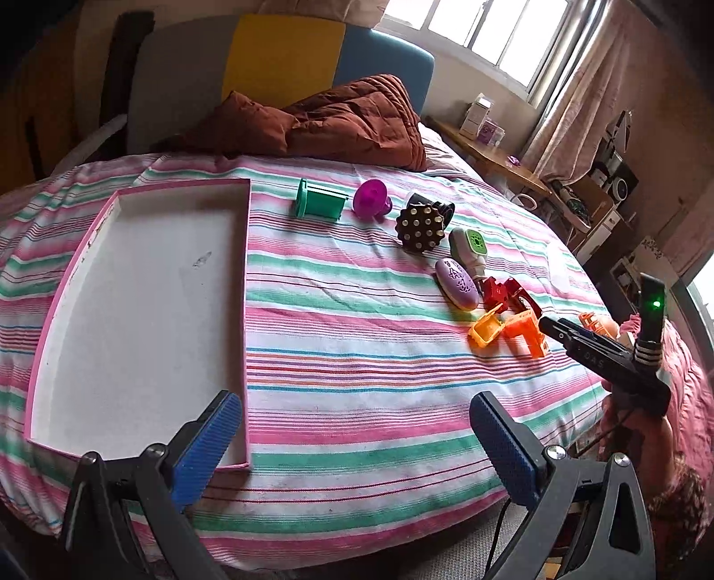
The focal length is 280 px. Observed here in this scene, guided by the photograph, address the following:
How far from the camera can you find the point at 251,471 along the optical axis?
0.479ft

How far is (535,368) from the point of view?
0.930 ft

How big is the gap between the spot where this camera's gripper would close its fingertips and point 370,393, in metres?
0.081

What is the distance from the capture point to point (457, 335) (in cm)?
27.1

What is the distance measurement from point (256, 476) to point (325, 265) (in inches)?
8.17

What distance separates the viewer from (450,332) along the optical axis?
0.887ft

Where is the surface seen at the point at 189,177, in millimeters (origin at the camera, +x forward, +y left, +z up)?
(314, 242, 197)

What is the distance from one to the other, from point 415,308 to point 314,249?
0.409ft

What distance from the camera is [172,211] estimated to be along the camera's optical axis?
26.0 cm

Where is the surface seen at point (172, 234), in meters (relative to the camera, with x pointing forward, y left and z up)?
(0.240, 0.198, 0.084)

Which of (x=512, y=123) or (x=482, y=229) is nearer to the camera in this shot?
(x=482, y=229)

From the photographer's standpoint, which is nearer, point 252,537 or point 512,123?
point 252,537

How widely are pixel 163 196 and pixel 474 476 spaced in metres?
0.442

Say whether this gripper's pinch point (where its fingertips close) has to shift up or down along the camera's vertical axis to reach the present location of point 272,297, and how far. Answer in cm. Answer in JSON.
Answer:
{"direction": "up", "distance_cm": 4.7}

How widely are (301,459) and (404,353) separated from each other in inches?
5.06

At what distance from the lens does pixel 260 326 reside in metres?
0.213

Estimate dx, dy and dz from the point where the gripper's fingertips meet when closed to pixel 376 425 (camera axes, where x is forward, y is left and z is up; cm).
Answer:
(5.9, -1.7, -4.9)

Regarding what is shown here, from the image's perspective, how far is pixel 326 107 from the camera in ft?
1.596

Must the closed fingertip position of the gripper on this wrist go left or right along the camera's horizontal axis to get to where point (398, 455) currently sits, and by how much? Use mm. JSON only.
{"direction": "right", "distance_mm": 32}

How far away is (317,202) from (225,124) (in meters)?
0.231

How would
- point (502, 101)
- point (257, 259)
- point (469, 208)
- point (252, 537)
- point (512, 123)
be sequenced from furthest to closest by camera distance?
point (512, 123)
point (502, 101)
point (469, 208)
point (257, 259)
point (252, 537)

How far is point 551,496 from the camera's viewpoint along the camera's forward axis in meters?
0.044

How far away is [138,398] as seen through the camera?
5.74 inches

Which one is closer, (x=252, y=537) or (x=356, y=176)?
(x=252, y=537)

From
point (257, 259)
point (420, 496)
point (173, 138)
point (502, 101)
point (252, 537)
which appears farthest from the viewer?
point (502, 101)

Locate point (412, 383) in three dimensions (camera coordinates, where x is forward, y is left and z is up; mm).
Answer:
(225, -49, -61)

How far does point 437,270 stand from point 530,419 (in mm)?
206
